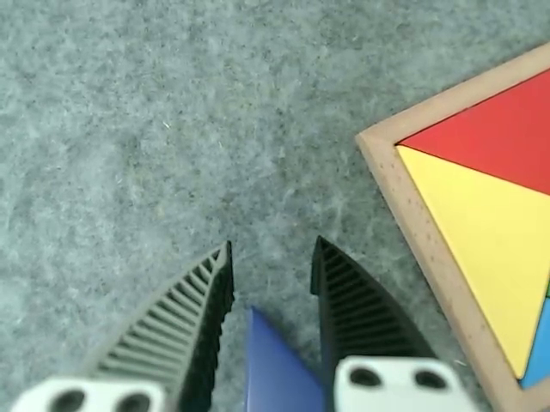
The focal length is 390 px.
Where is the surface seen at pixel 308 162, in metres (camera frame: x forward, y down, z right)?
(0.159, -0.019, 0.014)

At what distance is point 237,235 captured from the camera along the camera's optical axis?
15.5cm

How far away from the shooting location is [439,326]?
0.151 m

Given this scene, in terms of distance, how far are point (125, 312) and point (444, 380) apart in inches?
4.70

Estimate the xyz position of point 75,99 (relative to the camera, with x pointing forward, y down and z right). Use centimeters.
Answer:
(16.3, -4.6, -8.3)

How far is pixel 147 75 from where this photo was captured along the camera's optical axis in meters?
0.164

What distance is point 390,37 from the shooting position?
16.6 centimetres

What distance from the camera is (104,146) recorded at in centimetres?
16.1

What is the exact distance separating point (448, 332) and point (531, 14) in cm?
14.0

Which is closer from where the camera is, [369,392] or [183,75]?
[369,392]

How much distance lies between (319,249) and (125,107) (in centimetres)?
10.2

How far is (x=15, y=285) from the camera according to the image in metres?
0.154

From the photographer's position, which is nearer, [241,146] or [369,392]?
[369,392]

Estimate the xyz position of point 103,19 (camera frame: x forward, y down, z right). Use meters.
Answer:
(0.167, -0.081, -0.073)

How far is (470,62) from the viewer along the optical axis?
0.539 ft

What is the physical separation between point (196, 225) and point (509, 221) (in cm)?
12.1

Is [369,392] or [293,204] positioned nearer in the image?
[369,392]

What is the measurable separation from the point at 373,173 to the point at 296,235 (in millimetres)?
40

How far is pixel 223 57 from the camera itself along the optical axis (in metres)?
0.165

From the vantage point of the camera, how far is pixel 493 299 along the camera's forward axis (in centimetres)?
14.5

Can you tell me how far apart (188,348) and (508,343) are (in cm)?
12.2
